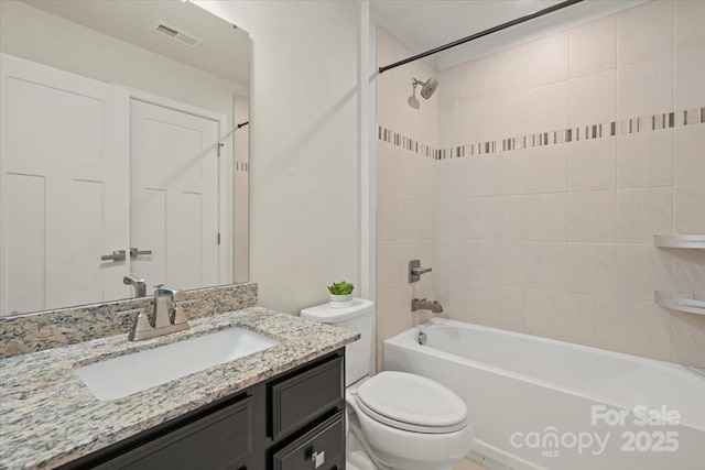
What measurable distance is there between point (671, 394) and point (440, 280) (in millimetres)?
1406

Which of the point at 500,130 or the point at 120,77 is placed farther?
the point at 500,130

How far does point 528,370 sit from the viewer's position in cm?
213

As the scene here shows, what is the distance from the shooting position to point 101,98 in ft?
3.32

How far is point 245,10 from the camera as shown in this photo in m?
1.38

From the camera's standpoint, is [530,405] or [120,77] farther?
[530,405]

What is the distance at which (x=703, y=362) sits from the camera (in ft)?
5.55

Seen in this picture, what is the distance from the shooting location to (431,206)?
2590 millimetres

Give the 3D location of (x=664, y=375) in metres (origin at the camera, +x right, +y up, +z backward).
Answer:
(1.60, -0.72, -1.69)

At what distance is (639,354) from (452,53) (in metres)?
2.32

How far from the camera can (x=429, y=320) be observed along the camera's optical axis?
254 cm

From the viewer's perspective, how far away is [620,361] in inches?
72.2

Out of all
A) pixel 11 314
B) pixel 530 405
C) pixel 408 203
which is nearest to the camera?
pixel 11 314

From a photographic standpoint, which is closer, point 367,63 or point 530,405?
point 530,405

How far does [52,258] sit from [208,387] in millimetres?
643

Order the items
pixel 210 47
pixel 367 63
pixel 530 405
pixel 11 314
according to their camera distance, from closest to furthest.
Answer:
pixel 11 314 → pixel 210 47 → pixel 530 405 → pixel 367 63

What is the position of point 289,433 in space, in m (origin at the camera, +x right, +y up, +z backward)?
(-0.16, -0.52, -0.86)

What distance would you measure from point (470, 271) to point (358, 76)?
1579 mm

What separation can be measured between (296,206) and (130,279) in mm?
749

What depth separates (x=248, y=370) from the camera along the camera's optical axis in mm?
777

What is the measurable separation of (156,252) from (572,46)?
255 cm

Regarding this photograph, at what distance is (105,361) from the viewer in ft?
2.83

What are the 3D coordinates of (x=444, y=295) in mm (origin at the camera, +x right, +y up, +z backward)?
(730, -481, -2619)
